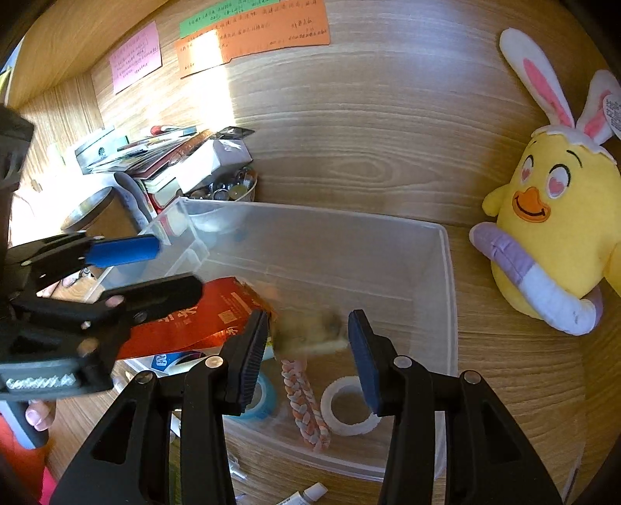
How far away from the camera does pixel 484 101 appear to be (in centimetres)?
15.5

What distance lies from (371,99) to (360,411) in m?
0.279

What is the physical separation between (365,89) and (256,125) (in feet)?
0.461

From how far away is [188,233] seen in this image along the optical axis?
252 mm

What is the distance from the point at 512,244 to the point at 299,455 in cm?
21.2

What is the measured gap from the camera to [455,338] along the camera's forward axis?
0.315ft

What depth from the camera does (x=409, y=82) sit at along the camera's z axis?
0.177 metres

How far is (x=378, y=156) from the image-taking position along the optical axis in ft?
0.815

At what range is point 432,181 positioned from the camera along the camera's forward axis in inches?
9.63

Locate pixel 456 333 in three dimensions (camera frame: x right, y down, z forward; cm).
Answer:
(7.4, 3.7, 9.8)

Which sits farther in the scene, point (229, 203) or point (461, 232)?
point (461, 232)

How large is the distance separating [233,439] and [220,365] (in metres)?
0.110

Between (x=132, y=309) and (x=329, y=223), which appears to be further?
(x=329, y=223)

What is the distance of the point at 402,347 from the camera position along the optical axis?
169mm

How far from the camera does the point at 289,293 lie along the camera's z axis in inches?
8.76

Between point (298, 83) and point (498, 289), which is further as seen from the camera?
point (298, 83)

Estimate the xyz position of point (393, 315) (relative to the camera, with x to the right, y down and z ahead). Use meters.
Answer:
(0.075, 0.049, 0.192)
